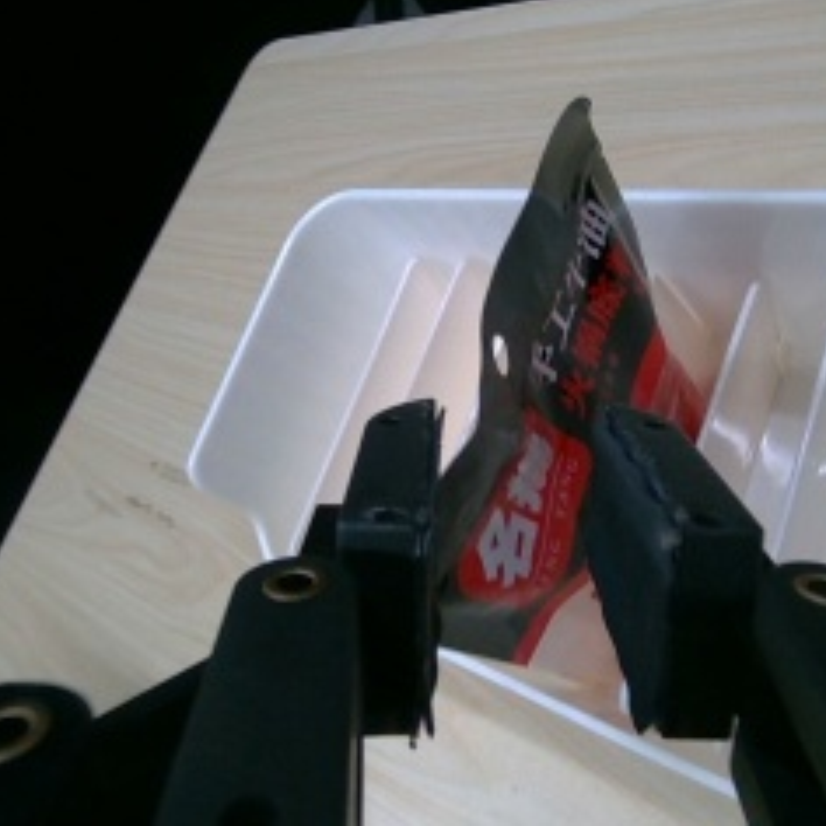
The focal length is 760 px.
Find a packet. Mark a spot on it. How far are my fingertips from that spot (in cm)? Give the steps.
Where the fingertips would meet: pixel (500, 450), depth ~ 11.2 cm
Packet: pixel (579, 358), depth ~ 17.3 cm
Ahead = object depth - fingertip depth = 17.3 - 11.2 = 6.1 cm
Right of the fingertips ~ 2.3 cm
Down from the fingertips ~ -1.7 cm
Distance = sqrt(ahead**2 + right**2 + down**2) = sqrt(6.1**2 + 2.3**2 + (-1.7)**2) = 6.7 cm
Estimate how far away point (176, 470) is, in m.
0.429
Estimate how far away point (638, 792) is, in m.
0.241
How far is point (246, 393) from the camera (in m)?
0.284
